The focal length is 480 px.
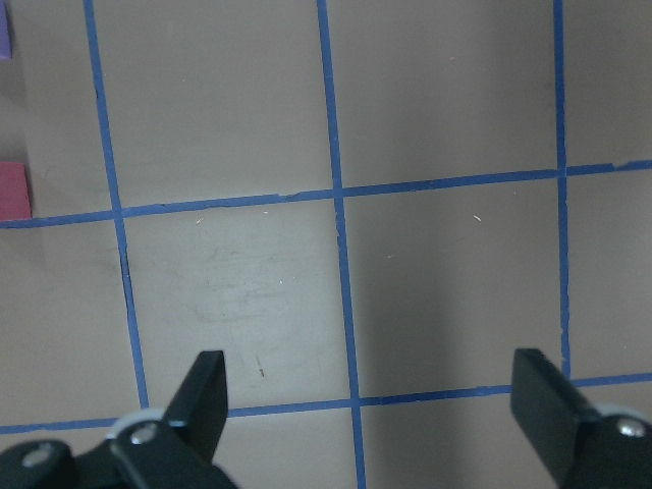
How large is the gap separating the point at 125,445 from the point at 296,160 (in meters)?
0.433

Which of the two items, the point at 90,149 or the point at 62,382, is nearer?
the point at 90,149

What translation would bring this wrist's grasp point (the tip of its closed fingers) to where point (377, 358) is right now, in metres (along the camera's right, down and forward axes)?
(0.037, 0.091, 0.378)

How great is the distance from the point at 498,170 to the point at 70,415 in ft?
1.816

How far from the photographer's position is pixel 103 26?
49.0cm

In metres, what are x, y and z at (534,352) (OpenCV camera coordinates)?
(0.057, 0.032, 0.136)

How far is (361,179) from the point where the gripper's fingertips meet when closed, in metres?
0.368

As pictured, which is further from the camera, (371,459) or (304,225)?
(371,459)

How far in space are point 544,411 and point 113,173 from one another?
0.498 meters

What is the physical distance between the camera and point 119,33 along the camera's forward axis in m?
0.491

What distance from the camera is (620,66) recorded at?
0.495 meters

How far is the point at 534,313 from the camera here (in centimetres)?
53.0

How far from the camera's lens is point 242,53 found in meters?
0.494

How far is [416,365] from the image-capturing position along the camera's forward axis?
21.21 inches

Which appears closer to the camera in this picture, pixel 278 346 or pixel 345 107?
pixel 345 107

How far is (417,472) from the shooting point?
0.556m

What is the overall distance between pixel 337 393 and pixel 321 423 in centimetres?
4.0

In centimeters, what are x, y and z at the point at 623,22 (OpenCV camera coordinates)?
(29.9, -22.7, 48.9)

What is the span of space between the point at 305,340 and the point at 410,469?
0.197 meters

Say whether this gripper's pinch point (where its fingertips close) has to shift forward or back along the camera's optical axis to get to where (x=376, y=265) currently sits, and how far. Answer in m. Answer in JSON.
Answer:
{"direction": "forward", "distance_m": 0.364}

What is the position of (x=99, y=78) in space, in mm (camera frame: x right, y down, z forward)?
(-245, -171, 497)

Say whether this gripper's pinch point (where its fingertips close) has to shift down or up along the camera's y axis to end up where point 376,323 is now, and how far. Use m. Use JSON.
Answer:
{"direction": "down", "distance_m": 0.051}

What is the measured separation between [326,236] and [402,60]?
20.1 cm

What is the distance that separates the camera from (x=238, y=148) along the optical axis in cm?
50.7

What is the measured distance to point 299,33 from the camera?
491 millimetres
